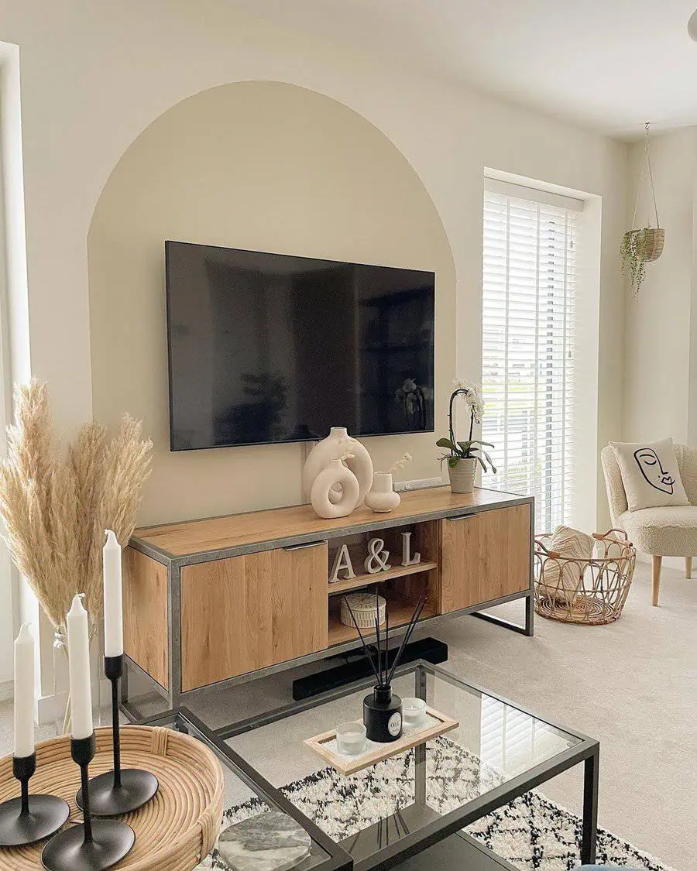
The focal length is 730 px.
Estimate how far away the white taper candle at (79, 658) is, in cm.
102.2
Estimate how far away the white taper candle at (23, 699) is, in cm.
99.2
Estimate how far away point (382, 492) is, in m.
2.965
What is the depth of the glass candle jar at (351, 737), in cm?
166.0
